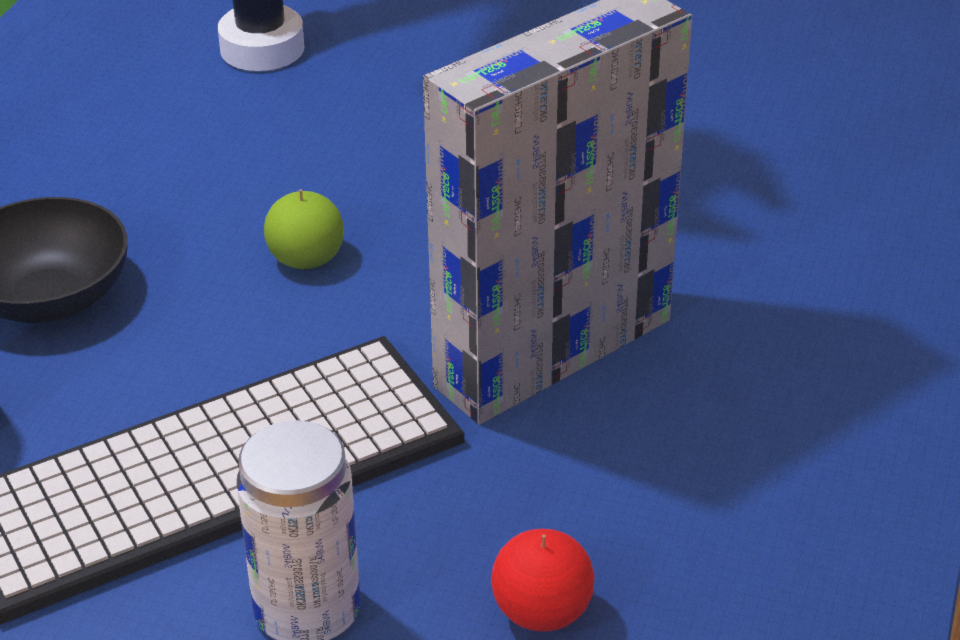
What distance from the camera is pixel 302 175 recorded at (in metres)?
1.64

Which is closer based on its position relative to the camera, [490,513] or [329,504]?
[329,504]

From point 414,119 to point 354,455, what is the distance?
469 mm

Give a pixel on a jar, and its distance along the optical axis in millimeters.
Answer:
(299, 531), 1146 millimeters

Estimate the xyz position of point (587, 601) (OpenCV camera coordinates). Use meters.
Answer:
(0.071, 0.185, 1.209)

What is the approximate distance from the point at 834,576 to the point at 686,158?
1.681ft

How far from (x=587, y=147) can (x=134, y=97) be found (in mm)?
608

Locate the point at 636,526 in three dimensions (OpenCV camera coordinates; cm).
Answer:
(11.1, 14.7, 130.3)

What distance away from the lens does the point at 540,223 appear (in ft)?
4.30

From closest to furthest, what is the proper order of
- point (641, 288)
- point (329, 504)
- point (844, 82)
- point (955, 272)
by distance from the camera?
1. point (329, 504)
2. point (641, 288)
3. point (955, 272)
4. point (844, 82)

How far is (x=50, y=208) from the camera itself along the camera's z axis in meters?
1.54

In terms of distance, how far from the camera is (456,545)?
4.233 feet

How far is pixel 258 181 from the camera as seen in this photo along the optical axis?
5.368 ft

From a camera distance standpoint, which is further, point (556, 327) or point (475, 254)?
point (556, 327)

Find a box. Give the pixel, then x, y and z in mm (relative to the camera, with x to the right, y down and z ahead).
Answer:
[553, 198], at (52, -86, 1306)

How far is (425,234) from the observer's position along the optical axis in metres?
1.57

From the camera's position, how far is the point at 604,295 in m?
1.41

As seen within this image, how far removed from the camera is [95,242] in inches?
60.50

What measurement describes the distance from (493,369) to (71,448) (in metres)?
0.32
